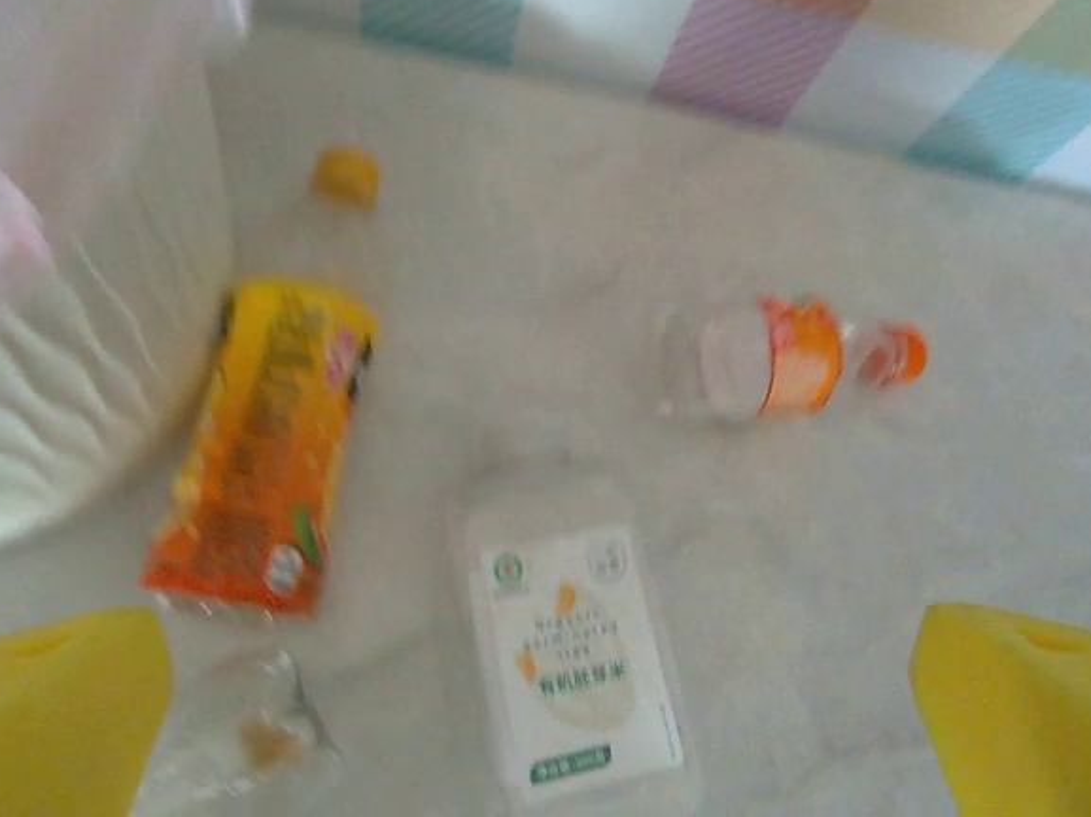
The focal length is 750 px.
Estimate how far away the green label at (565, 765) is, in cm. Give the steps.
Physical size ≈ 3.0 cm
Edges: (530, 775), (612, 753)
Apparent size = √((612 − 530)² + (775 − 753)²) = 85 px
Depth = focal length × physical size ÷ apparent size = 750 × 3.0 ÷ 85 = 26.5 cm
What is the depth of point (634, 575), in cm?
28.5
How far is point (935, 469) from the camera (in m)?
0.391
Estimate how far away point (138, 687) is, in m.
0.087
